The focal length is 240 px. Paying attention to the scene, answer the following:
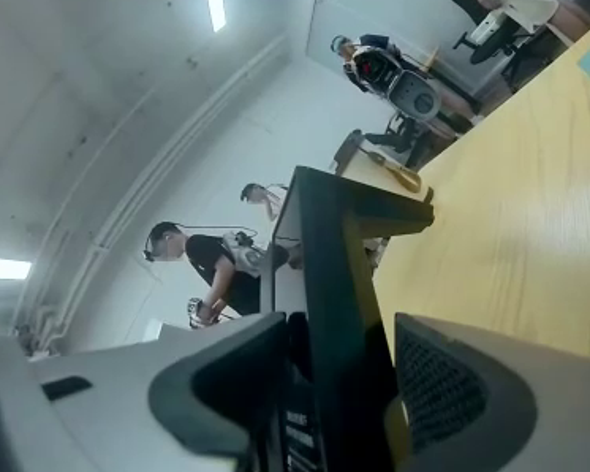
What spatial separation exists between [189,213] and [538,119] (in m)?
3.327

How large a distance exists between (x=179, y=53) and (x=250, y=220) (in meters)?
2.231

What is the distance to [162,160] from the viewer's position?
2.675 m

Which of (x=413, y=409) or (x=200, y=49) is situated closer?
(x=413, y=409)

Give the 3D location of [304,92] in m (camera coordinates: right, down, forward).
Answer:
(0.087, -2.166, 3.253)

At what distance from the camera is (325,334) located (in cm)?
10.3

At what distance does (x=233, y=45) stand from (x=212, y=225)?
239.1cm

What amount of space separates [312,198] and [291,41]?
4.175 meters

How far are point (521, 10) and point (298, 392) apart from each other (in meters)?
1.428

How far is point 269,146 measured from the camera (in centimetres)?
316.8

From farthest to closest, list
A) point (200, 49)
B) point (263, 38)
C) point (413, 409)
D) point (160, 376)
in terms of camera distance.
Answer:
point (263, 38) → point (200, 49) → point (413, 409) → point (160, 376)

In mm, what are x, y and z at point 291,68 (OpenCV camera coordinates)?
(-135, -2649, 3301)

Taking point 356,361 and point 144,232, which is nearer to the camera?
point 356,361

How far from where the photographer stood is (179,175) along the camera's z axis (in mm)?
3096

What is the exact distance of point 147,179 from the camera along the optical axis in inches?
104.59

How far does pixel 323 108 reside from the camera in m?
3.223

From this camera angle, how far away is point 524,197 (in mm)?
172

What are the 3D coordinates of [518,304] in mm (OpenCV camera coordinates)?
(173, 63, 141)

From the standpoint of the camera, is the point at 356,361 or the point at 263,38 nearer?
the point at 356,361

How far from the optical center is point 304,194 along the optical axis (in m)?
0.122

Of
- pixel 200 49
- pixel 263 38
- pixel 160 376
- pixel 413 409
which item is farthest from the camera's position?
pixel 263 38

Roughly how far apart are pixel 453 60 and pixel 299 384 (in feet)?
10.650

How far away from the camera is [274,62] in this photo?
3204mm
